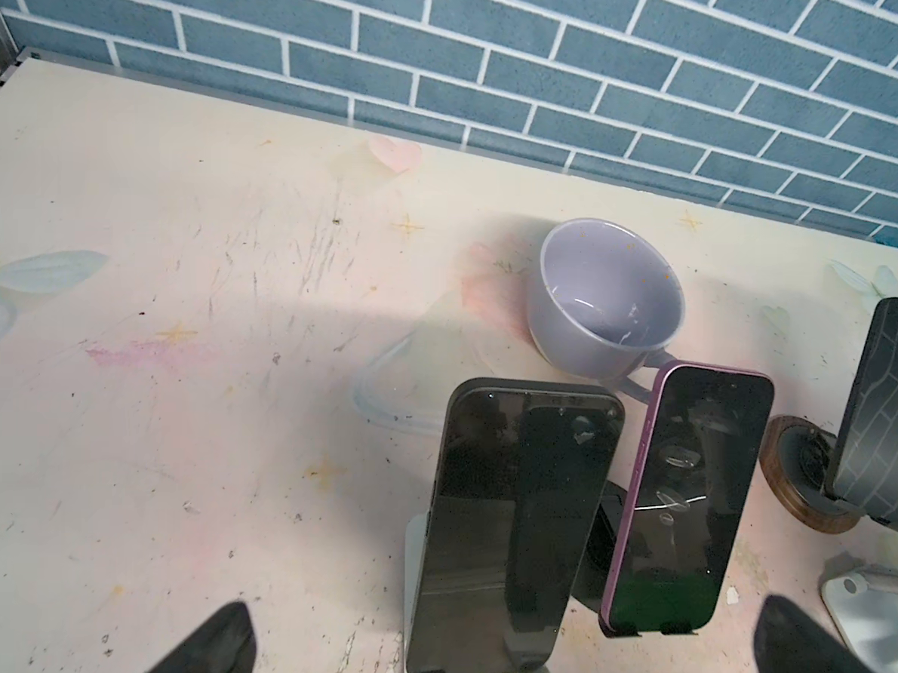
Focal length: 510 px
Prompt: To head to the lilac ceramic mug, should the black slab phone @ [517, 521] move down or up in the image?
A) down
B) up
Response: B

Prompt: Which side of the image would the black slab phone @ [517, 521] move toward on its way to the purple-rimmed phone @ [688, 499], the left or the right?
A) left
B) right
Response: B

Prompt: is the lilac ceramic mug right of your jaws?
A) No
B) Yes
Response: B

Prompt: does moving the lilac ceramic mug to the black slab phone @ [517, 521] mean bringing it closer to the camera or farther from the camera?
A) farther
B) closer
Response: B

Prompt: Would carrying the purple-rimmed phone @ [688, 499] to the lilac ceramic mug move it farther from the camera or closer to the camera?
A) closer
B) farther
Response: B

